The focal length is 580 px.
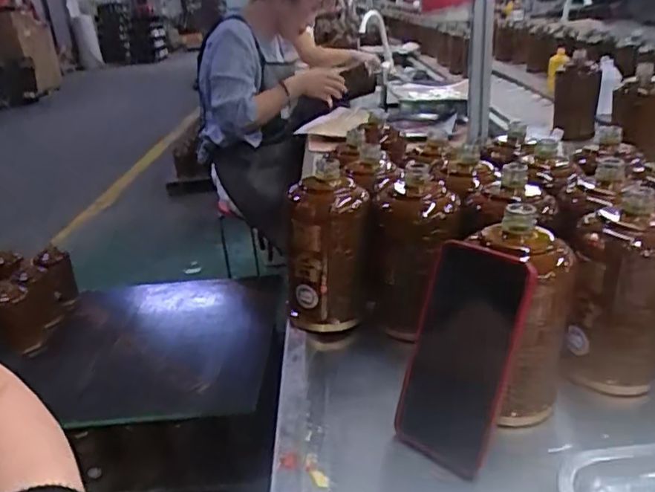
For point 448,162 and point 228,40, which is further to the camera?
point 228,40

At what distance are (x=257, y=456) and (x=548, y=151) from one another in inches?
31.99

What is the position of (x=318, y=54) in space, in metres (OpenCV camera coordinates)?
(-0.034, -0.757, 2.303)

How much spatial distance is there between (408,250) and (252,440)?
2.356 ft

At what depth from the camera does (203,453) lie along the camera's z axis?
3.947ft

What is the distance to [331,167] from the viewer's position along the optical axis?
2.000 ft

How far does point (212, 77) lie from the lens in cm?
157.2

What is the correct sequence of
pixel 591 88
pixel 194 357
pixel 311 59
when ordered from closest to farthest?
pixel 591 88 < pixel 194 357 < pixel 311 59

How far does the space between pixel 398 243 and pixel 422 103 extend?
1.10 metres

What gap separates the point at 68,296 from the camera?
163.3 cm

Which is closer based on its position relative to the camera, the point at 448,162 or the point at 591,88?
the point at 448,162

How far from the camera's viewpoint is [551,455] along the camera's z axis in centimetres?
46.5

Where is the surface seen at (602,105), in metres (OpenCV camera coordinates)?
(0.662, -0.339, 1.400)

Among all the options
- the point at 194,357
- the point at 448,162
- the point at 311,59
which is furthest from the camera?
the point at 311,59

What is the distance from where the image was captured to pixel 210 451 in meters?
1.20

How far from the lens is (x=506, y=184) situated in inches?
23.15

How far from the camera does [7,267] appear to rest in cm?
159.2

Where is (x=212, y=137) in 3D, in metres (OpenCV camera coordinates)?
(-0.333, -0.314, 1.689)

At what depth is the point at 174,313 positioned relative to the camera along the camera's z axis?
1671 millimetres

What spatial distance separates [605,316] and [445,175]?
0.820ft

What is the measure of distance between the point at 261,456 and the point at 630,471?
0.85 metres

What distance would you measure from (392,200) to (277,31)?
1.33 m

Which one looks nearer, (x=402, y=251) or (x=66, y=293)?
(x=402, y=251)
